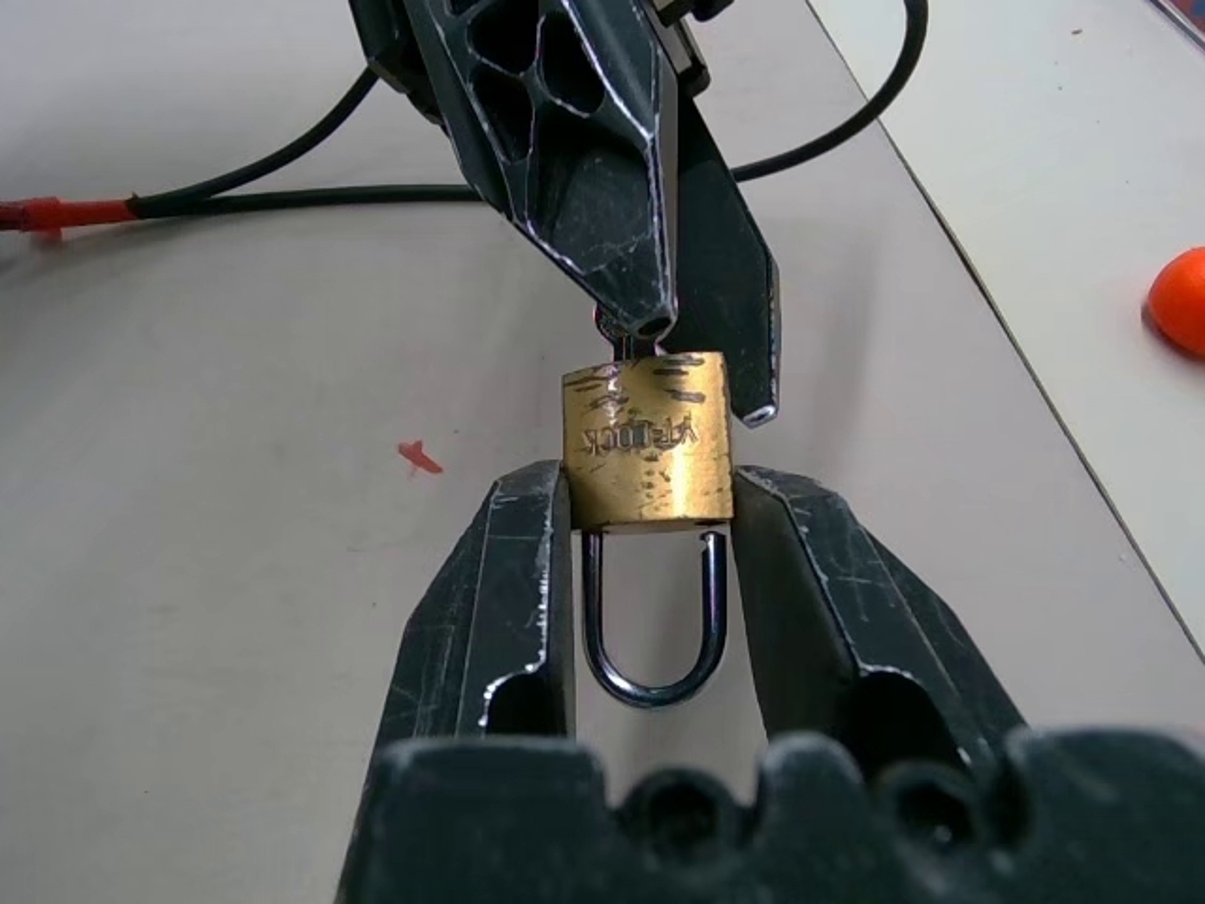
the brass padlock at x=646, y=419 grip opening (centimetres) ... 2.4
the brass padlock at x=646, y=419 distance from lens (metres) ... 0.103
